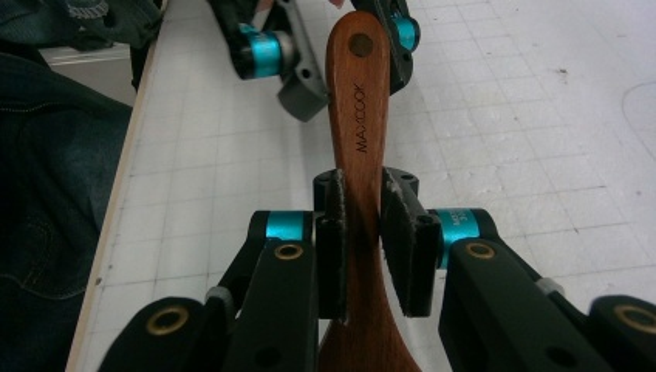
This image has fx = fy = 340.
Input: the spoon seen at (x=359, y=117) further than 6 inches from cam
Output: no
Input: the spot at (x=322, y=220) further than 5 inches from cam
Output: no
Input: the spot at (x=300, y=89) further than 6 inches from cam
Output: no
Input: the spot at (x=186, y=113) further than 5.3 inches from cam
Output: yes
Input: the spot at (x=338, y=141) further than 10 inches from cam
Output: no
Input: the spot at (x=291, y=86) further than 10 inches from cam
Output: no
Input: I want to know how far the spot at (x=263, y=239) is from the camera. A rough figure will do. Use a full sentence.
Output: Measured from the camera, the spot at (x=263, y=239) is 3 inches away.
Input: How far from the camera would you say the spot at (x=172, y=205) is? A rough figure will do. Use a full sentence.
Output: From the lens, the spot at (x=172, y=205) is about 7 inches away.
